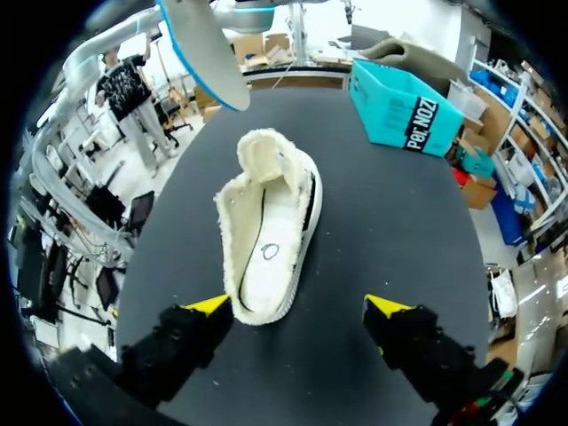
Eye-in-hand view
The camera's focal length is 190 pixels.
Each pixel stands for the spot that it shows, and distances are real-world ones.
- Distance (the spot at (228, 74), the spot at (254, 72)): 129.3 cm
- distance from camera to the spot at (228, 74): 12.1 cm
- the spot at (254, 72) depth beyond the spot at (439, 145): 63.9 cm
- the spot at (357, 130) depth beyond the spot at (189, 260): 14.7 cm
- the spot at (435, 280) observed depth: 21.7 cm
- lens-to-spot at (185, 291) distance: 22.9 cm
